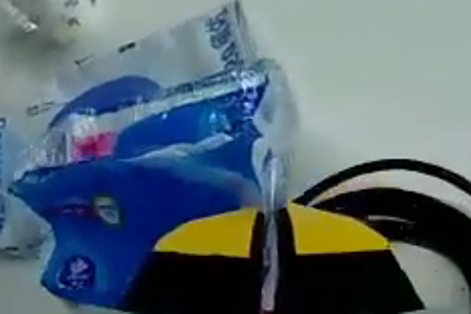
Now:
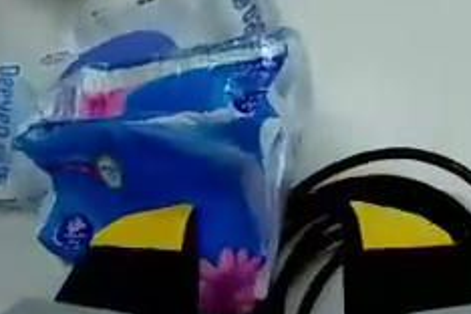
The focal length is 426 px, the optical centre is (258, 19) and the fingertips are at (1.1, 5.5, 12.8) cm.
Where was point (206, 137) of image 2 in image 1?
[200, 165]
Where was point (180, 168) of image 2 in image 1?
[178, 196]
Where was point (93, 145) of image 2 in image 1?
[89, 185]
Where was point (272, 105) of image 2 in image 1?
[259, 130]
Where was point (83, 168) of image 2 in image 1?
[80, 210]
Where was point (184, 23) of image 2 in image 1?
[165, 65]
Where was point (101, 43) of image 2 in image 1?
[85, 91]
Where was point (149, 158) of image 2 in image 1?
[148, 190]
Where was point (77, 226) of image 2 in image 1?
[80, 267]
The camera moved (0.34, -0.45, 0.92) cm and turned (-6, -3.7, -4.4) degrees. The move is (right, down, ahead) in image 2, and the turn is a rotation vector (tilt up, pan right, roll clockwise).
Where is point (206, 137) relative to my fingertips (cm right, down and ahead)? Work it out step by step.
Same point in image 1: (200, 165)
Lens distortion: too large to triangulate
Depth ≈ 13.7 cm
Right of the camera = (x − centre x) × depth / focal length = (206 − 258) × 13.7 / 426 = -1.7 cm
Down from the camera = (y − centre y) × depth / focal length = (137 − 19) × 13.7 / 426 = 3.8 cm
From the fingertips = (right, down, depth) − fingertips = (-1.7, 3.8, 13.7) − (1.1, 5.5, 12.8) = (-2.8, -1.7, 0.9) cm
Between the fingers? maybe
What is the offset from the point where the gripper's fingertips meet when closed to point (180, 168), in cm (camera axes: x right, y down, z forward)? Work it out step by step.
Same point in image 1: (178, 196)
Lens distortion: too large to triangulate
Depth ≈ 14.0 cm
Right of the camera ≈ -2.7 cm
Down from the camera ≈ 5.2 cm
From the fingertips = (right, down, depth) − fingertips = (-2.7, 5.2, 14.0) − (1.1, 5.5, 12.8) = (-3.8, -0.3, 1.2) cm
Between the fingers? maybe
